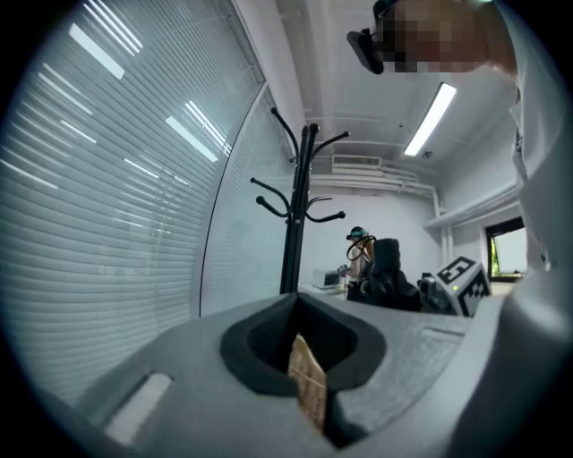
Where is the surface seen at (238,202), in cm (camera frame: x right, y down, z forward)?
(-27.8, -13.9, 70.1)

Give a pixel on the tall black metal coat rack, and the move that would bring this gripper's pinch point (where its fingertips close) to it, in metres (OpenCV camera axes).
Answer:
(300, 210), offset (0.024, -0.106, 0.291)

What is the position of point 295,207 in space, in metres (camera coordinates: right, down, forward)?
(0.019, -0.063, 0.402)

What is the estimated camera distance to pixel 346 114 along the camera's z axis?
6.164 ft

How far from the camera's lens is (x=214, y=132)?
1.566 ft

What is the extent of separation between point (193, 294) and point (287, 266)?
41.0 cm

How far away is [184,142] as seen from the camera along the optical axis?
1.193 ft

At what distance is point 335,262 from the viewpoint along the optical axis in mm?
2850

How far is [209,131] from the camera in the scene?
0.450 meters

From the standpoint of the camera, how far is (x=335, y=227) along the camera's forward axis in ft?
9.873

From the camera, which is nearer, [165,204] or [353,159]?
[165,204]

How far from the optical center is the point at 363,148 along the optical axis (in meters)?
2.466

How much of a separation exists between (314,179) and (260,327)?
3118 millimetres

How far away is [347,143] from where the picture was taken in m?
2.417

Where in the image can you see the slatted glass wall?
(117, 178)

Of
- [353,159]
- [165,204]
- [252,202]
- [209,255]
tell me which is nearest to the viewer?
[165,204]

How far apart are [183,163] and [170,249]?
0.301 m

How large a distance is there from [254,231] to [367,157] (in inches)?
108.70

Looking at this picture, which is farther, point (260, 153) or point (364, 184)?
point (364, 184)
